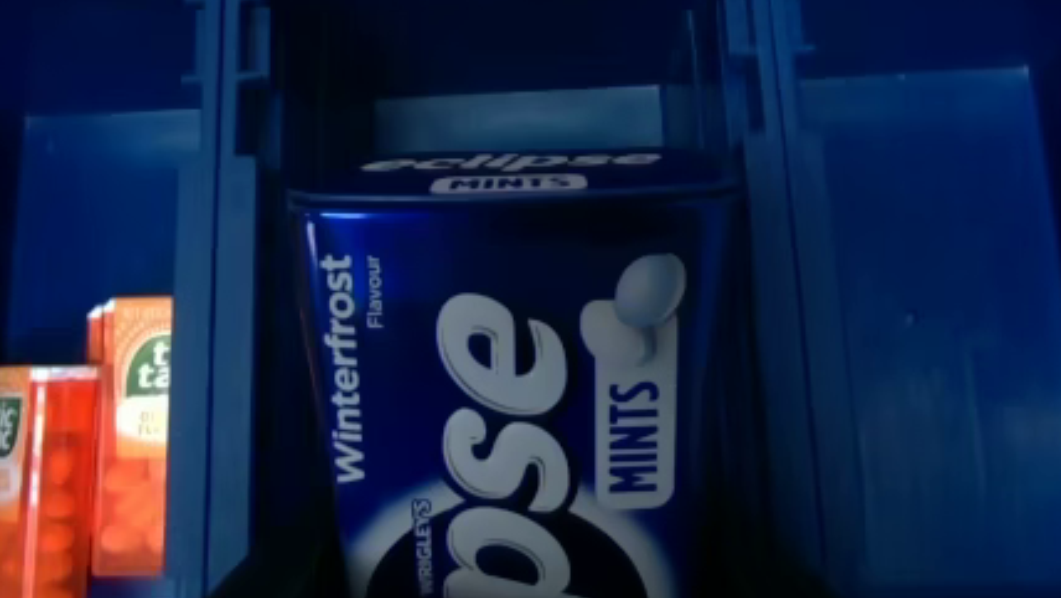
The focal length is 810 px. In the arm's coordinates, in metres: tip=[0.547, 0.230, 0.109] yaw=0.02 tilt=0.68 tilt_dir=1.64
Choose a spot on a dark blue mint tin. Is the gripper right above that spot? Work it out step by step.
Dark blue mint tin: at (497, 442)
Going straight down, the gripper lands at: (546, 475)
Error right in the image ≈ -0.003 m
Error up in the image ≈ 0.007 m
Image right, in the arm's axes = (cos(yaw), sin(yaw)) = (cos(0.02), sin(0.02)) = (1.000, 0.020)
Image up, in the arm's axes = (-sin(yaw), cos(yaw)) = (-0.020, 1.000)
Move = error right * image right + error up * image up = -0.003 * (1.000, 0.020) + 0.007 * (-0.020, 1.000) = (-0.003, 0.007) m
Goal = tip + move = (0.547, 0.230) + (-0.003, 0.007) = (0.544, 0.237) m
Distance to move = sqrt((-0.003)^2 + 0.007^2) = 0.008 m
Lined up (within 0.02 m)? 0.008 < 0.02, so yes
